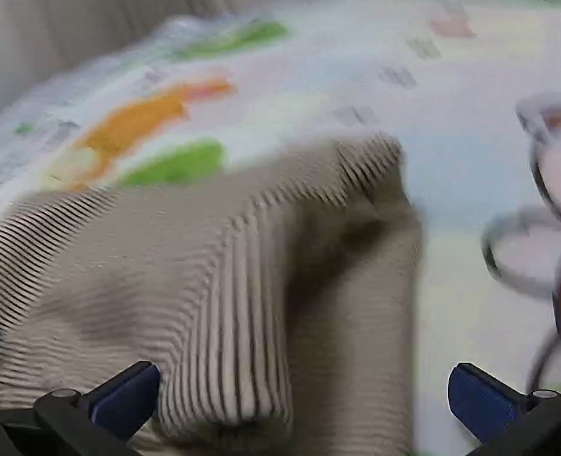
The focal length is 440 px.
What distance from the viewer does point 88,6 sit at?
1.978m

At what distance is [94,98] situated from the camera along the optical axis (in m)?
0.821

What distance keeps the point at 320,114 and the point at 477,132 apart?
0.488 ft

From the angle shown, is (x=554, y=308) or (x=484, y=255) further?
(x=484, y=255)

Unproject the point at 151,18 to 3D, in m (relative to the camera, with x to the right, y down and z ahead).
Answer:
(-0.682, -1.105, 2.073)

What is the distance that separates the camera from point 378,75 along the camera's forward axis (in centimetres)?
44.3

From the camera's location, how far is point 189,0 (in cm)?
198.5

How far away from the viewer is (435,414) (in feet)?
0.496

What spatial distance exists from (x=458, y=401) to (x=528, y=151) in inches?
8.18

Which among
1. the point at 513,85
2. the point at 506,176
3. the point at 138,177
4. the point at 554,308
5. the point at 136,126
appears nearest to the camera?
the point at 554,308

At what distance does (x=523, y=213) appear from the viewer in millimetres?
217

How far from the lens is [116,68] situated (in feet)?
3.515

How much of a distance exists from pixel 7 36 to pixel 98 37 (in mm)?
566

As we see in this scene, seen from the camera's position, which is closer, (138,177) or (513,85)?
(513,85)

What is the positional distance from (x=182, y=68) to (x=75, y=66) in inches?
61.66

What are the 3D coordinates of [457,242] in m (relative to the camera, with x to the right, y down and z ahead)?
(0.092, 0.007, 0.218)

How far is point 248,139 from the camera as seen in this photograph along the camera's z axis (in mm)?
397

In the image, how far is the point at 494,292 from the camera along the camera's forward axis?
0.186m

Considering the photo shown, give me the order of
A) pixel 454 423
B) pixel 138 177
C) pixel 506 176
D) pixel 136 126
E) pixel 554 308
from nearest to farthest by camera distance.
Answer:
pixel 454 423 → pixel 554 308 → pixel 506 176 → pixel 138 177 → pixel 136 126

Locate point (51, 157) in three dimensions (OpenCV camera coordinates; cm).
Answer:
(-33.8, -11.0, 59.1)

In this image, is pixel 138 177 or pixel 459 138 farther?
pixel 138 177

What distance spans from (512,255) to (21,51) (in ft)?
6.976

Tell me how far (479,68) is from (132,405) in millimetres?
433
